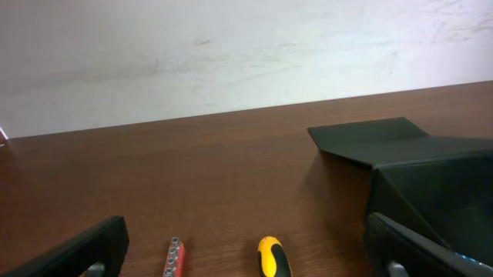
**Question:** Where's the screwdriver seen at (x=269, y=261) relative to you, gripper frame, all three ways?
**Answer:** Using the gripper's own axes, the move from the fingertips to the screwdriver seen at (x=269, y=261) is 2.2 cm to the right, 13.6 cm down and 9.0 cm forward.

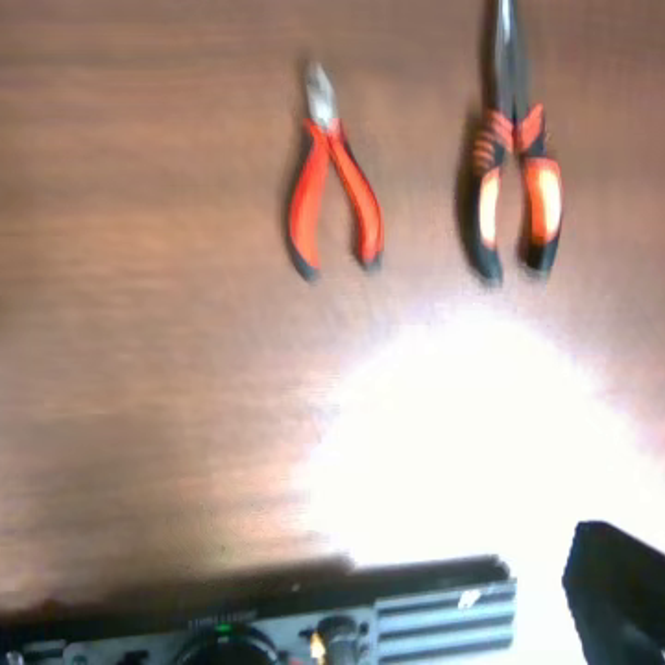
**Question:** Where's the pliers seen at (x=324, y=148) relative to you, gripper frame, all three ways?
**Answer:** Using the gripper's own axes, the move from the fingertips to the pliers seen at (x=324, y=148) is 2.4 cm to the right, 2.7 cm up and 26.0 cm forward.

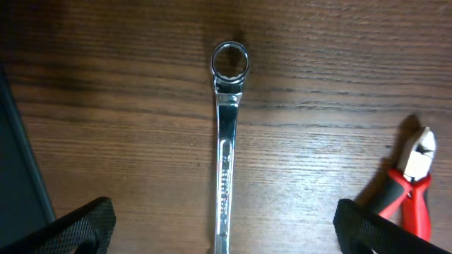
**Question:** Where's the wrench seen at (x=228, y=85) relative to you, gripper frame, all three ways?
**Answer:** Using the gripper's own axes, the move from the fingertips to the wrench is 0.2 cm to the right, 4.3 cm up and 4.0 cm forward.

